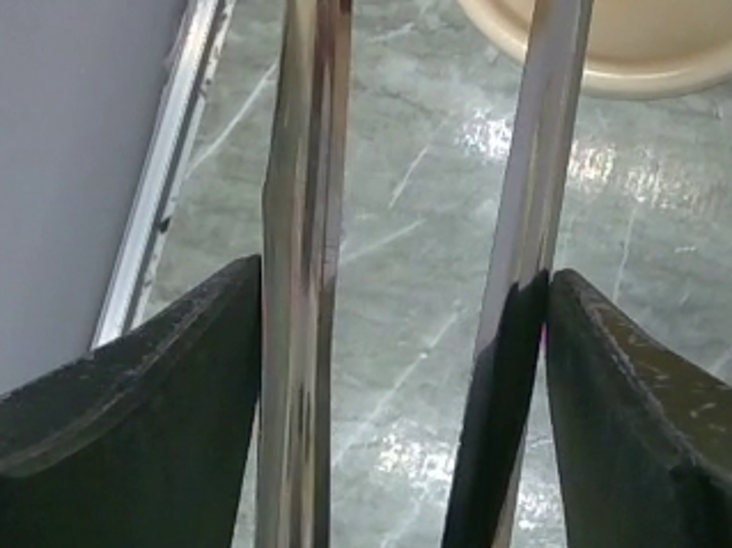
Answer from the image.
Question: I want to know how far the point at [590, 166] is from the point at [466, 239]. (in cm)
Answer: 5.7 cm

Question: What's the camera depth reading for the point at [466, 239] in cm?
Answer: 36.1 cm

Question: Find the depth of the point at [487, 230]. (in cm)
Answer: 35.8 cm

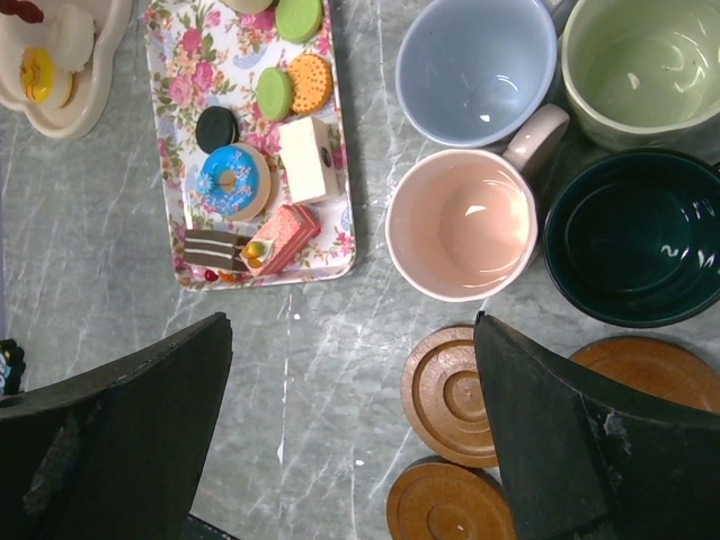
Question: I want to know how far the point at [672, 397] is from the point at [345, 368]. (in cm)
Answer: 24.3 cm

Question: What's the camera depth reading for the point at [73, 365] in cm?
Answer: 58.4 cm

Question: Find the depth of the point at [412, 42]. (in cm)
Answer: 24.9 cm

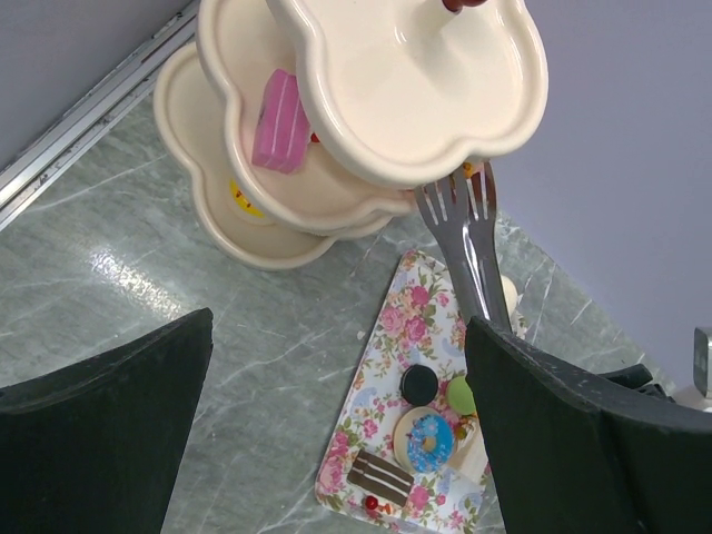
Question: I want to know how far the point at [195, 51] is from the point at [220, 352]. (in cm)
Answer: 29.9 cm

Question: What's the camera depth reading for the point at [195, 51] in cm?
Answer: 43.0 cm

Question: Find the depth of the point at [581, 90]. (in cm)
Answer: 43.3 cm

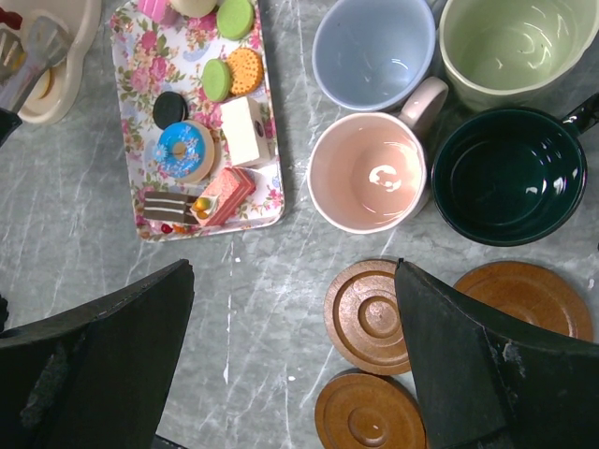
Question: I want to know how far the point at [45, 83] is from the point at [39, 51]. (in cm)
Answer: 6.3 cm

Question: What's the camera depth reading for the point at [39, 51] in cm?
Answer: 47.4 cm

Question: Find the depth of the point at [545, 287]. (in cm)
Answer: 28.9 cm

